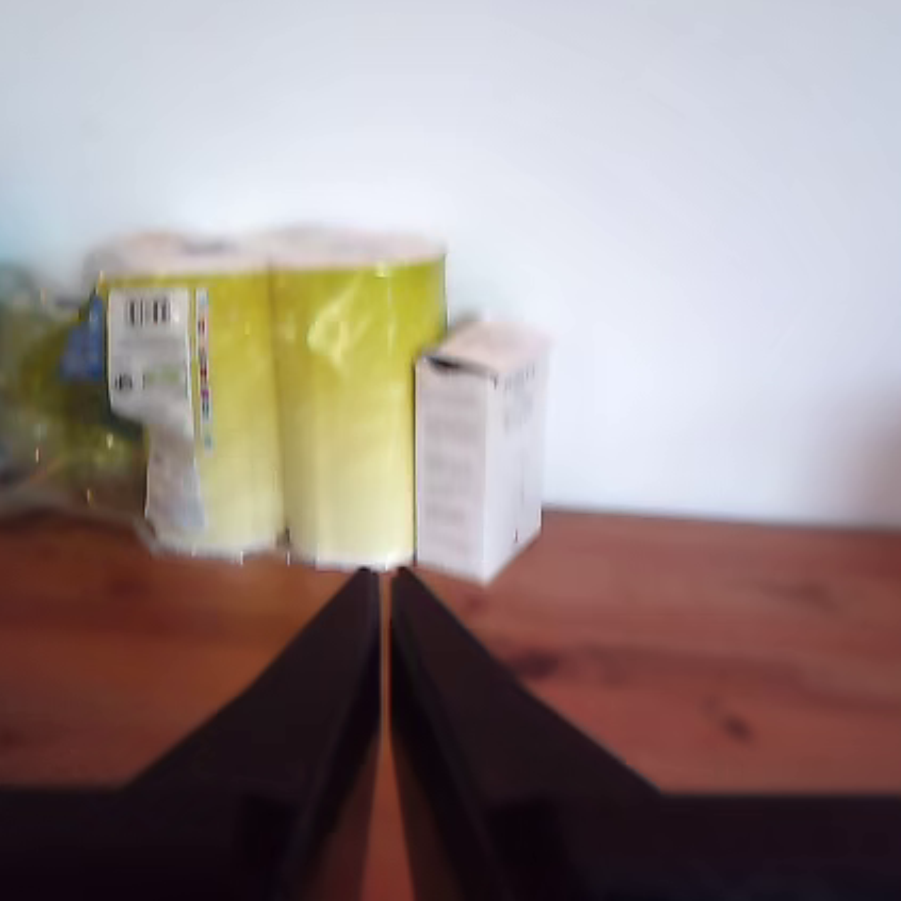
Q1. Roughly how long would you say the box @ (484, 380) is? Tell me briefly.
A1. Probably 17.7cm.

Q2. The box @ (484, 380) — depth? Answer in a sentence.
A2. I'd say 60.5cm.

